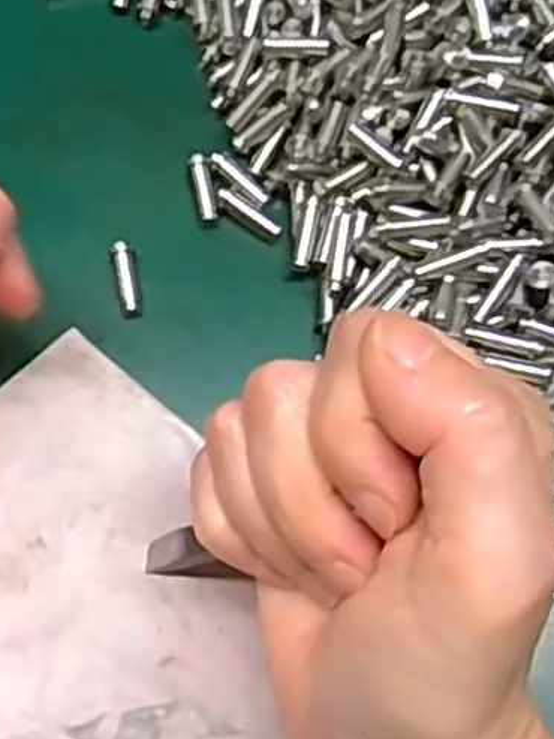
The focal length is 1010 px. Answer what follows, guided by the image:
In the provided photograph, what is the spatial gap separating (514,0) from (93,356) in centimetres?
15.9

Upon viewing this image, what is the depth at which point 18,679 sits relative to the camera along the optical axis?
0.800 ft

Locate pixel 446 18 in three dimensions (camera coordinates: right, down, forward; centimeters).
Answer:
(4.9, -10.1, 30.1)

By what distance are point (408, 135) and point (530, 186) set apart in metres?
0.037

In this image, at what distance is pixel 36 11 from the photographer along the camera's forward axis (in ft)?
1.040

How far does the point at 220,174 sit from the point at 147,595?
0.121 metres

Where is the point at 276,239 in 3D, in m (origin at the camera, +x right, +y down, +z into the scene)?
(0.000, -0.037, 0.292)

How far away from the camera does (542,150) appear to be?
0.964ft

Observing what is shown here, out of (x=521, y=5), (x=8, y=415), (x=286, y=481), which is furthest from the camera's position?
(x=521, y=5)

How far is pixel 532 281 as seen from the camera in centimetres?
27.5

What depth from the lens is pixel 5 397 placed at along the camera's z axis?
0.269 metres

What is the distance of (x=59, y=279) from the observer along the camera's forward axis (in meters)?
0.285

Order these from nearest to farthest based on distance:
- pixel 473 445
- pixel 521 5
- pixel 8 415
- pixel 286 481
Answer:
1. pixel 473 445
2. pixel 286 481
3. pixel 8 415
4. pixel 521 5

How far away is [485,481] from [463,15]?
18.4 centimetres

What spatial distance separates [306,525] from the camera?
0.623 feet

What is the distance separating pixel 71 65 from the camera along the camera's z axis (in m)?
0.313

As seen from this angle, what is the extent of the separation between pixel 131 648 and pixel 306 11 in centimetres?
18.8

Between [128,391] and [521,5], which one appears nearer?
[128,391]

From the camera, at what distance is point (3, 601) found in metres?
0.252

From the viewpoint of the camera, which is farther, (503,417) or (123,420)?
(123,420)

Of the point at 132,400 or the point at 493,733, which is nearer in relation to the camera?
the point at 493,733

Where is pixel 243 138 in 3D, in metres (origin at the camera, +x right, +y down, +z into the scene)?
(-0.010, -0.067, 0.297)

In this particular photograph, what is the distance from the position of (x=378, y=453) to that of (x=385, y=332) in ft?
0.070
